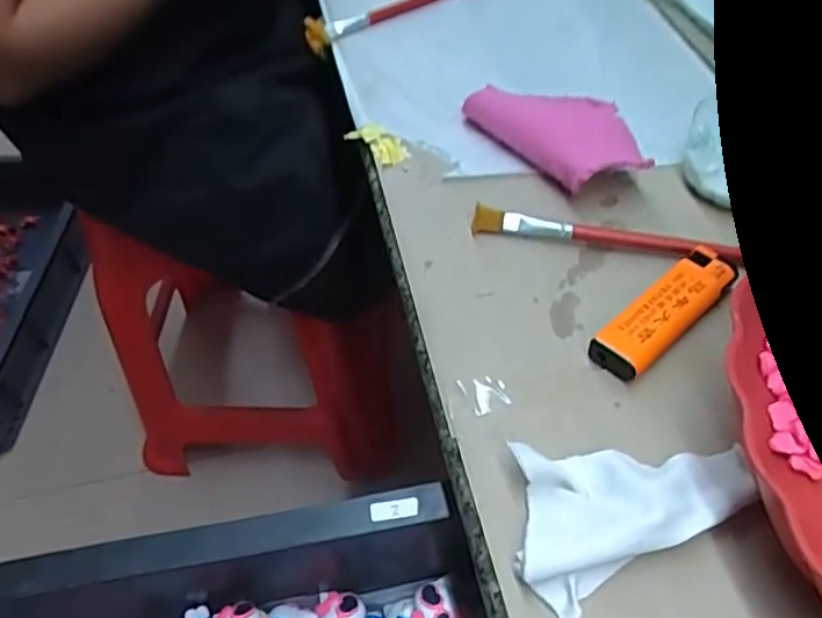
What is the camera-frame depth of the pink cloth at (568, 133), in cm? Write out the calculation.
Opposite edges: (462, 107), (652, 165)
Actual span across the line of sight ≈ 10.8 cm
Span in pixels = sqrt((652 - 462)^2 + (165 - 107)^2) = 199 px
Focal length ≈ 690 px
Depth = focal length * actual span / span in pixels = 690 * 10.8 / 199 = 37.4 cm
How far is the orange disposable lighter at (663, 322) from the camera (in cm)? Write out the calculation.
Opposite edges: (603, 369), (720, 258)
Actual span across the line of sight ≈ 7.1 cm
Span in pixels = sqrt((720 - 603)^2 + (369 - 258)^2) = 161 px
Depth = focal length * actual span / span in pixels = 690 * 7.1 / 161 = 30.4 cm
